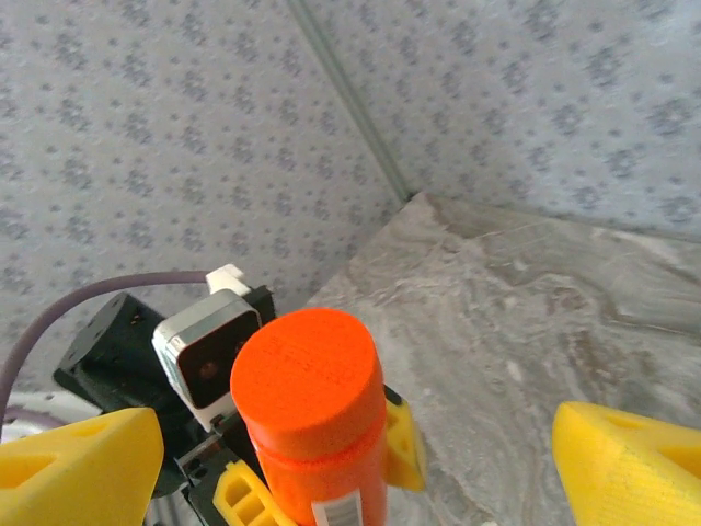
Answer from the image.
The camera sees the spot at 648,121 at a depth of 0.471 metres.
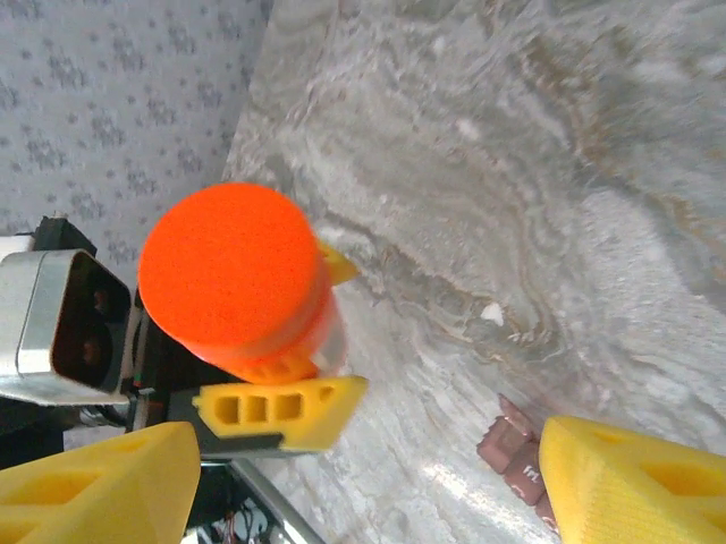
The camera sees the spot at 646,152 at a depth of 0.322 metres.
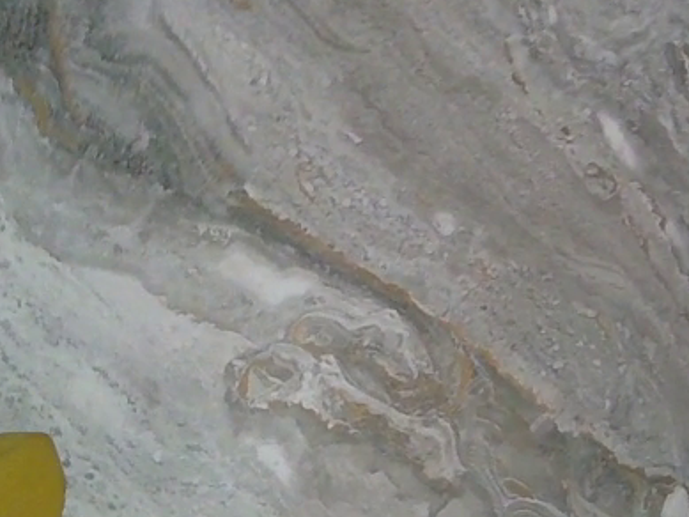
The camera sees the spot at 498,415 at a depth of 0.292 metres.
